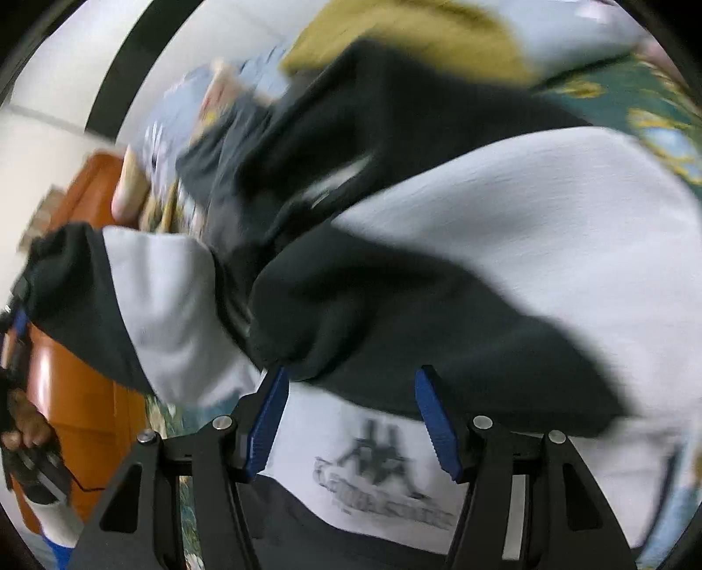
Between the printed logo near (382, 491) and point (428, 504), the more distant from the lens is the printed logo near (382, 491).
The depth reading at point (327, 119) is 13 centimetres.
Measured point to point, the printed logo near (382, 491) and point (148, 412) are 88 centimetres apart.
